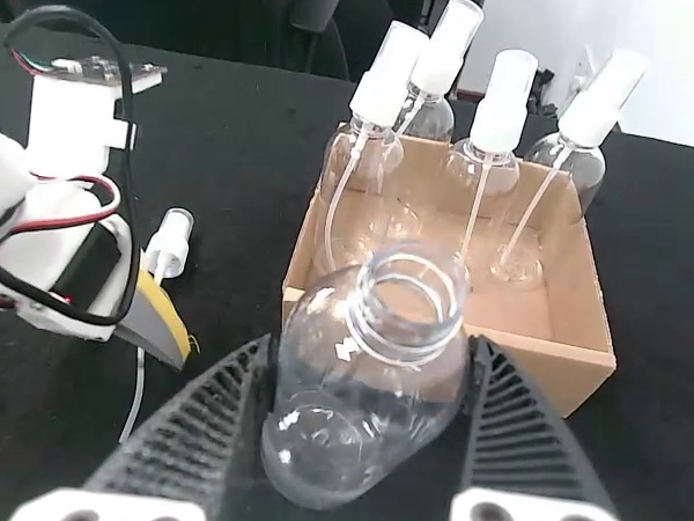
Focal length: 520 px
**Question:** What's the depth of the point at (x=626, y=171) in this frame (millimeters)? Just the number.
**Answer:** 401

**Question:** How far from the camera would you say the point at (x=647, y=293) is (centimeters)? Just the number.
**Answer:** 32.6

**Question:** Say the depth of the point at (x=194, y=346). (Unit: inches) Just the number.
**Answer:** 10.7

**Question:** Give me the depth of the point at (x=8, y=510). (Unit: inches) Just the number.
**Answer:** 8.5

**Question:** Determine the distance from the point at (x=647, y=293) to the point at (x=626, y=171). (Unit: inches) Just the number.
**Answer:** 4.7

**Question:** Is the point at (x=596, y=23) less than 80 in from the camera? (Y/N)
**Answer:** Y.

